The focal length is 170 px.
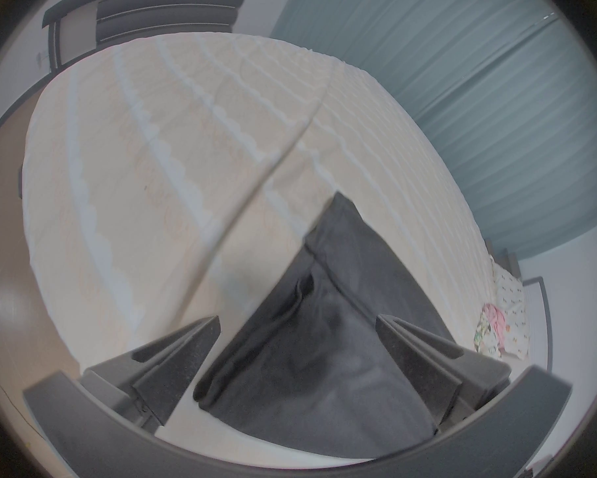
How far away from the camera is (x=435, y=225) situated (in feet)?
1.091

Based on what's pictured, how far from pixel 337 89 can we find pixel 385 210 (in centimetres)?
35.9

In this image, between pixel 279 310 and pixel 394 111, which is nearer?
pixel 279 310

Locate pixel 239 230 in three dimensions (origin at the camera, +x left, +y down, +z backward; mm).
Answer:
(46, -6, -128)

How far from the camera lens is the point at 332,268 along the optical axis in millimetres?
151

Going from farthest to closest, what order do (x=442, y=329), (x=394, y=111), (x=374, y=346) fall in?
1. (x=394, y=111)
2. (x=442, y=329)
3. (x=374, y=346)

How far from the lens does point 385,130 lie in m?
0.381

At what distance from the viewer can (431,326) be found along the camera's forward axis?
0.663 ft

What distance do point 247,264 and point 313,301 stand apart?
0.060 metres

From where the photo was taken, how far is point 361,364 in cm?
13.1

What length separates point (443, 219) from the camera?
15.16 inches

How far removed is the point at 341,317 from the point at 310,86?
1.338 ft

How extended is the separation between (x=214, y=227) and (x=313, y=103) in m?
0.281

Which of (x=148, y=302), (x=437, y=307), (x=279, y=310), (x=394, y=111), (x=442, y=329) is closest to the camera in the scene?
(x=148, y=302)

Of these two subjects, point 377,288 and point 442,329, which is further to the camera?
point 442,329

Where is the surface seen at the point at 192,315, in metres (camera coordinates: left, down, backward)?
(0.068, 0.050, -0.093)

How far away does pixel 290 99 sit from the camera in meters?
0.225

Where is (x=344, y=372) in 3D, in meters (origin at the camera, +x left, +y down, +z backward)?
(-0.040, 0.115, -0.122)

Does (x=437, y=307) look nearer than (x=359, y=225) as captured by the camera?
No

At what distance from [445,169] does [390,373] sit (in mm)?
1082

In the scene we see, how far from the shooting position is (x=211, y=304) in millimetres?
102

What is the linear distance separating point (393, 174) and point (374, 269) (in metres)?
0.220

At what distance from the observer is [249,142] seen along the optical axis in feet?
0.515
